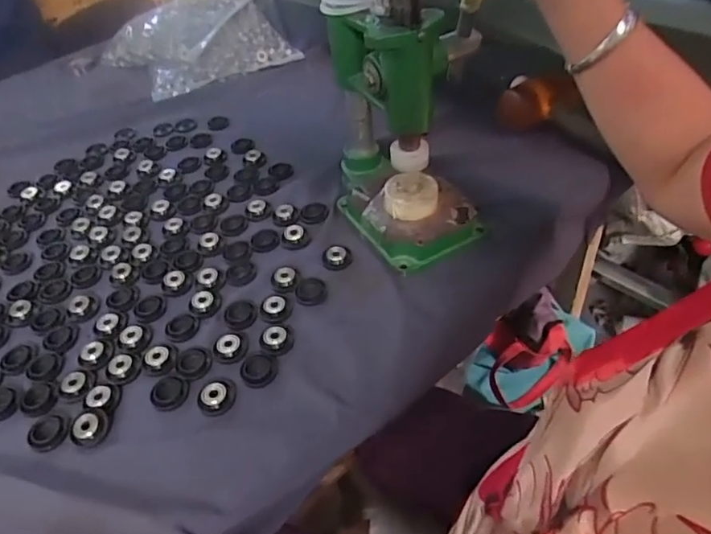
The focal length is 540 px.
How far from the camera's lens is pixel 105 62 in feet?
3.207

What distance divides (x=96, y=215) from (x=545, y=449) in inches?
22.90

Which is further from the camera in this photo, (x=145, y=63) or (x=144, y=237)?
(x=145, y=63)

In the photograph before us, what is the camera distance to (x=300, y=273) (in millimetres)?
573

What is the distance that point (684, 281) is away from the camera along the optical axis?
3.534 ft

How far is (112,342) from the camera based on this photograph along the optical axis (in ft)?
1.732

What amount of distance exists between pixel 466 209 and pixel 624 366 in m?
0.291

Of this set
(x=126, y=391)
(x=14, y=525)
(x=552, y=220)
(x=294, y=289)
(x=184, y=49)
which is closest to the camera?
(x=14, y=525)

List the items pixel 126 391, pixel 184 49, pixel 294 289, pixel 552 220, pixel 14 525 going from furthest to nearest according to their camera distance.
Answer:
pixel 184 49 → pixel 552 220 → pixel 294 289 → pixel 126 391 → pixel 14 525

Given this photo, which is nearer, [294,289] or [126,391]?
[126,391]

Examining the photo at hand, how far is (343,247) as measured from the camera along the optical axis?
590 millimetres

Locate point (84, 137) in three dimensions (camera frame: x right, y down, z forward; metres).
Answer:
(-0.435, -0.207, 0.844)

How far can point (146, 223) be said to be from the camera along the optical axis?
2.159ft

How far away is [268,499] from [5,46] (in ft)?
4.214

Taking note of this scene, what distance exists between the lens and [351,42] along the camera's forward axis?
52.9 cm

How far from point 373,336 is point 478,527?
0.187 meters

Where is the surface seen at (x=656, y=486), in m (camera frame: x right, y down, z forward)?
(0.114, 0.083, 0.210)

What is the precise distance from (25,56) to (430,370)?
127.7 centimetres

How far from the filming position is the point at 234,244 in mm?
614

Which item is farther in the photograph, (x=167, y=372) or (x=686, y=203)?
(x=167, y=372)

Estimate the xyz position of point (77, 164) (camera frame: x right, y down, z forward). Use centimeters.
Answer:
(-39.9, -14.7, 75.5)

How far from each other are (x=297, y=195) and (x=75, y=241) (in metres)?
0.271

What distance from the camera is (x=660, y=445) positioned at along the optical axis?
0.221 meters
